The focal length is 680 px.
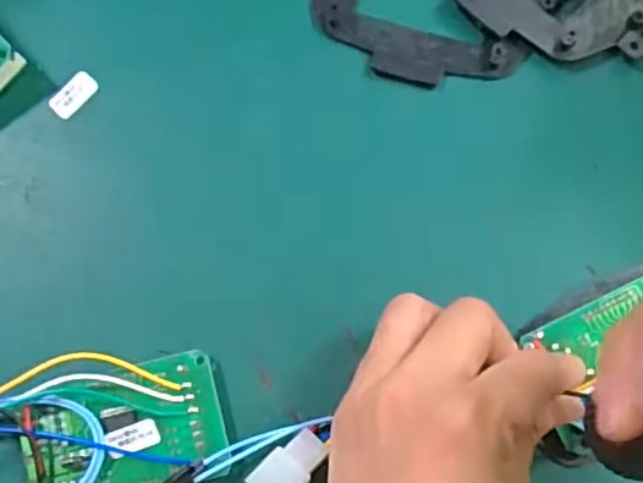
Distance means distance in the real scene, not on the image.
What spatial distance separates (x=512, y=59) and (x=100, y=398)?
212mm

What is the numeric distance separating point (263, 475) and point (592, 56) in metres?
0.211

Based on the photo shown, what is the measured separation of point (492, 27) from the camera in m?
0.290

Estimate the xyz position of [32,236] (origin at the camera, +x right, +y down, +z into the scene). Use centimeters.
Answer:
(-11.6, 0.0, 28.2)

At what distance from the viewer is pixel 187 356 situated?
0.852ft

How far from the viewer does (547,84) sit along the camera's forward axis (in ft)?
0.979

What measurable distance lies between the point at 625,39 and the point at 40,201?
0.243m

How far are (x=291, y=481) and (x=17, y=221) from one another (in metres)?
0.150

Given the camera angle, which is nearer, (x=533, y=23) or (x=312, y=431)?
(x=312, y=431)

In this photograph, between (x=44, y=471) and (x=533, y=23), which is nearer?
(x=44, y=471)

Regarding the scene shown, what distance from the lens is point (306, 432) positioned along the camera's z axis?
246 millimetres

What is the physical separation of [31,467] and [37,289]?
0.235 ft

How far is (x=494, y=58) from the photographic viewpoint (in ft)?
0.952

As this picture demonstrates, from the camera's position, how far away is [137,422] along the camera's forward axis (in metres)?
0.251

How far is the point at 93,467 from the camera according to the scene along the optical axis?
0.811 ft

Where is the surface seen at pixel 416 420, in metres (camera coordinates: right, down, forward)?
(0.028, 0.054, 0.197)

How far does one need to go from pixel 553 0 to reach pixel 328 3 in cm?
9.0

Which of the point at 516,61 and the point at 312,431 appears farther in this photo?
the point at 516,61

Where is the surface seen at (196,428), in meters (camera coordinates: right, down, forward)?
(-0.048, 0.072, 0.253)

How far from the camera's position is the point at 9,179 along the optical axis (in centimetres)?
28.5

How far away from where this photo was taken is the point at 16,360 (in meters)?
0.273
